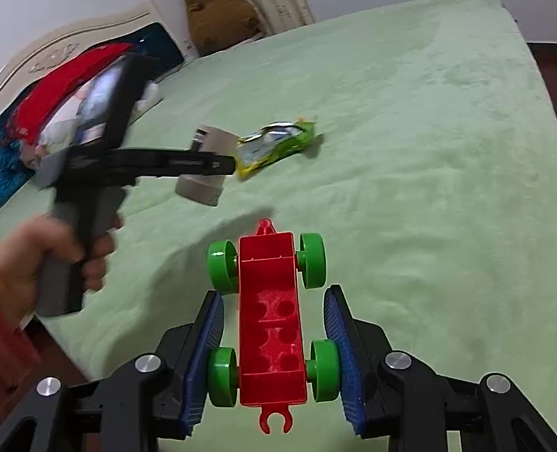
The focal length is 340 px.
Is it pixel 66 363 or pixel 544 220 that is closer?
pixel 544 220

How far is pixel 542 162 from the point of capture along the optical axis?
0.869 ft

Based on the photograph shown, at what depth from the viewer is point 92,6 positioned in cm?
163.2

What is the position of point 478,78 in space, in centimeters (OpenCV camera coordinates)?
(31.4, -22.8, 42.8)

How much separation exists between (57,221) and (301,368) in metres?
0.214

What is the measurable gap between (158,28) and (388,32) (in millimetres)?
1797

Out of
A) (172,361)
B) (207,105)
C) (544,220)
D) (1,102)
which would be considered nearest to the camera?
(172,361)

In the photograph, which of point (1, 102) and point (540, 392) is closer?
point (540, 392)

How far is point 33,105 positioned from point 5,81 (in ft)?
2.044

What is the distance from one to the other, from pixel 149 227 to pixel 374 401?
1.518ft

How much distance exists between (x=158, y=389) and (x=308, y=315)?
18.6cm

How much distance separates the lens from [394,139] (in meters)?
0.389

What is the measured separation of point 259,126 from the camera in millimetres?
621

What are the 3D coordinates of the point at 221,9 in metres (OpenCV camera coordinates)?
(-0.414, -1.592, 2.102)

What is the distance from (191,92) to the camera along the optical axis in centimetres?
127.6

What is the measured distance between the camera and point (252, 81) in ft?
3.122

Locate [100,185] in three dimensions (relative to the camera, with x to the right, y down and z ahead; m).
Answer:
(-0.129, -0.029, 0.221)

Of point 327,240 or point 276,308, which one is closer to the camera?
point 276,308

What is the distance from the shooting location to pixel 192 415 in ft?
0.221

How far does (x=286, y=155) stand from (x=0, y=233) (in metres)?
1.275

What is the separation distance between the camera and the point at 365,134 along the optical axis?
430 mm

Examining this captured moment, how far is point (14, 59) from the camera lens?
1.314 m

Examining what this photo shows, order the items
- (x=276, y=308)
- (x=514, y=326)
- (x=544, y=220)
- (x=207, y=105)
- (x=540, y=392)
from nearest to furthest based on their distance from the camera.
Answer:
(x=276, y=308)
(x=540, y=392)
(x=514, y=326)
(x=544, y=220)
(x=207, y=105)
